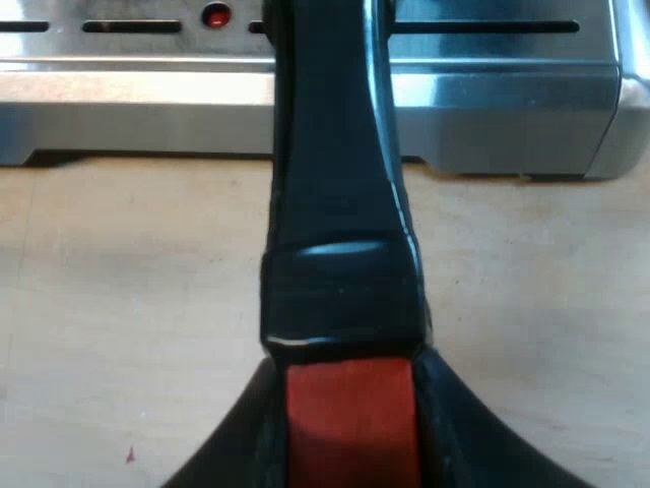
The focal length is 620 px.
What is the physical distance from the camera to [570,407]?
0.767 feet

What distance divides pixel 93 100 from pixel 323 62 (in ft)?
0.477

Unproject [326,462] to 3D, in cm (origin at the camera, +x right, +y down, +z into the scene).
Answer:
(-0.1, 3.0, 9.0)

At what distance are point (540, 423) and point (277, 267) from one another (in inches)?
6.81

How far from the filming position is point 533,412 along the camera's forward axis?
23.4 cm

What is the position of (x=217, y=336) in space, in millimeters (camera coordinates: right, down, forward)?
(-46, 32, 248)

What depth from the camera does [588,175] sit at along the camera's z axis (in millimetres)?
242

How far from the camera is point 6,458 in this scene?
0.780 ft

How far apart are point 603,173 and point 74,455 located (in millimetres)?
229

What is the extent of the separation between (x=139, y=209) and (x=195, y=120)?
0.058 meters

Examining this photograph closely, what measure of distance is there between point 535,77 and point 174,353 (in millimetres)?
168

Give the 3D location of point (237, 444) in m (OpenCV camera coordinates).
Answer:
(-0.012, 0.024, 0.079)

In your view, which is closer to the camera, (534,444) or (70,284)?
(534,444)

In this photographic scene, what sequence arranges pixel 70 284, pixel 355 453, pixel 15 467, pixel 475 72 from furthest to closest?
pixel 70 284 → pixel 15 467 → pixel 475 72 → pixel 355 453

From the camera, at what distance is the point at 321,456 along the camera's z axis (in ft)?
0.295

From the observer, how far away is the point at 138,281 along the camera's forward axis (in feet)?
0.842

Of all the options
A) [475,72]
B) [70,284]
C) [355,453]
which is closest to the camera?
[355,453]

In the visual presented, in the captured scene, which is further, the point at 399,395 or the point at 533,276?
the point at 533,276

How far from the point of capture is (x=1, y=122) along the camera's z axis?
23.4cm

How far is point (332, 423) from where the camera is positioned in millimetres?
91

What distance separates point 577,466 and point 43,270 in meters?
0.223

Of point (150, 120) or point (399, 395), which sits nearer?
point (399, 395)

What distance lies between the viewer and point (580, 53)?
8.40 inches
